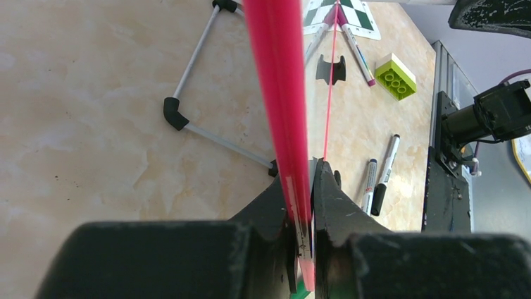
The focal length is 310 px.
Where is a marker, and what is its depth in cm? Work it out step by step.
Location: (343, 20)
Opposite edges: (338, 12), (372, 85)
Span in pixels = √((372 - 338)² + (85 - 12)²) = 81 px
Physical span ≈ 12.4 cm
Depth = focal length × physical span / span in pixels = 310 × 12.4 / 81 = 47.5 cm
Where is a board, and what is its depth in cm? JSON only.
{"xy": [529, 158], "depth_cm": 91.2}
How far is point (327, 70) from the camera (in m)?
0.384
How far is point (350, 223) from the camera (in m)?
0.081
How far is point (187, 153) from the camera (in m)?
0.226
